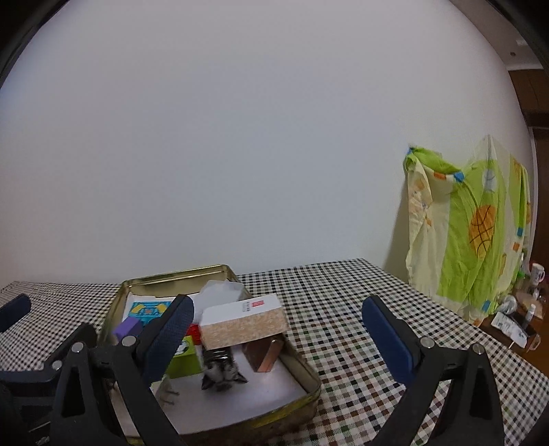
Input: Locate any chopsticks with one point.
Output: I don't see the chopsticks anywhere in the frame.
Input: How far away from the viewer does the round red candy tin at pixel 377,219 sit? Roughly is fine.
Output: This photo doesn't show any round red candy tin.
Input: Where in the image do you see any box, and how far from the camera (in centimeters)?
Output: 244,319, 16 cm
